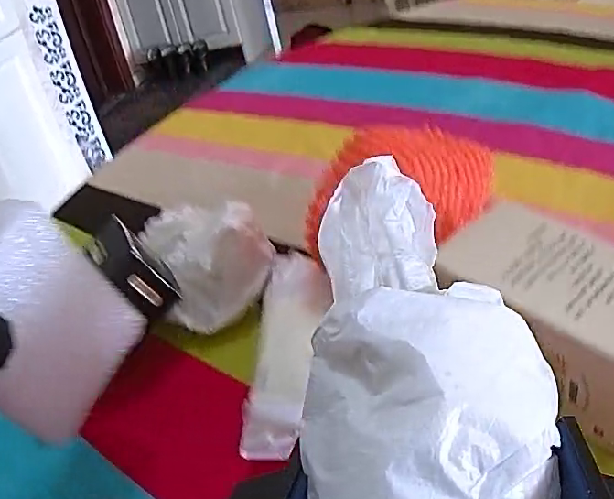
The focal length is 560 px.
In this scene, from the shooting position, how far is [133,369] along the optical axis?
11.04 inches

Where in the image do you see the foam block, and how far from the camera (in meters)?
(43, 311), 0.178 meters

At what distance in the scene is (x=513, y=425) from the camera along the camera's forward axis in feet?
0.275

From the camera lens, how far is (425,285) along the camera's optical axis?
0.400ft

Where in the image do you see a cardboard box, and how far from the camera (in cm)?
[581,311], 17.0 cm

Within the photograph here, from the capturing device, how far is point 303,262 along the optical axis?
0.262 metres

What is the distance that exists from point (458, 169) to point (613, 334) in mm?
116

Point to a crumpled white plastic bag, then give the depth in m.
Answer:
[426, 386], 0.084 m

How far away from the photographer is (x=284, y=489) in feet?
0.281

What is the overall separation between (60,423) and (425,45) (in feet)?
1.609

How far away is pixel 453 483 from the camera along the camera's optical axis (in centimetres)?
7.6

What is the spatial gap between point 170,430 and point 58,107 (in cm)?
197.5

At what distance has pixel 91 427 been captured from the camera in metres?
0.256

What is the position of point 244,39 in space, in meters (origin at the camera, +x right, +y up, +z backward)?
(-0.400, 1.195, -3.098)

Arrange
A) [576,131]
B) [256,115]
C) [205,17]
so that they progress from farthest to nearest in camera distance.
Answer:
[205,17], [256,115], [576,131]

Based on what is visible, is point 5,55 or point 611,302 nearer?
point 611,302

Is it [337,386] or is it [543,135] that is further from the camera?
[543,135]

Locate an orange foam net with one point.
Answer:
(436,165)

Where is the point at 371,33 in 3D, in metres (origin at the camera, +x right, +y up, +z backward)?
(0.063, 0.246, -0.610)

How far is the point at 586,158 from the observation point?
32.6 centimetres

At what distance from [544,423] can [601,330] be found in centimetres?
9.2
